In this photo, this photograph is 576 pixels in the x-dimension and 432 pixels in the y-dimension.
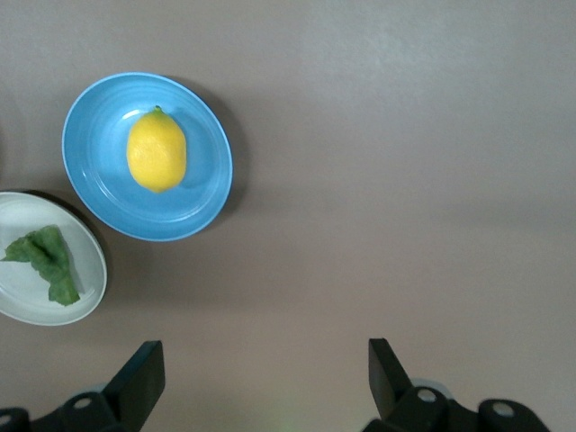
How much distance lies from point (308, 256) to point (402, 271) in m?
0.128

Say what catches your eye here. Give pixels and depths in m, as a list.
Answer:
- yellow lemon (156, 150): 0.355 m
- dark-green lettuce (45, 256): 0.448 m
- blue plate (99, 136): 0.403 m

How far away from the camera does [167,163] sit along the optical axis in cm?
36.2

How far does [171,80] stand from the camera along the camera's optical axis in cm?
35.9

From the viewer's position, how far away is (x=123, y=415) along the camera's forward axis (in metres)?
0.113

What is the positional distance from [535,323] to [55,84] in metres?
0.693

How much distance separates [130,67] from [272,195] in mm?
216

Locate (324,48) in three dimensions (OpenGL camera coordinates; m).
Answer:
(0.037, 0.182, -0.373)

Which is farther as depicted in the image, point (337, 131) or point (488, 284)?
point (488, 284)

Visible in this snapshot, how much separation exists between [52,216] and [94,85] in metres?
0.187

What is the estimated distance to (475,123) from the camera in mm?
396

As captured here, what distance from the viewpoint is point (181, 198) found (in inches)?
16.96

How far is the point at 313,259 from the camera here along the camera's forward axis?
1.520 feet

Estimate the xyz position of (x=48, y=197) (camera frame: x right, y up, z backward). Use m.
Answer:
(-0.310, 0.026, -0.443)

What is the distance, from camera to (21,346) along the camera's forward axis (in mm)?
530

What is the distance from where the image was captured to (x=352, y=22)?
36.4 centimetres

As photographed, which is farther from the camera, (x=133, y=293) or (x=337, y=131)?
(x=133, y=293)

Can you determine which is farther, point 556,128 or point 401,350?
point 401,350
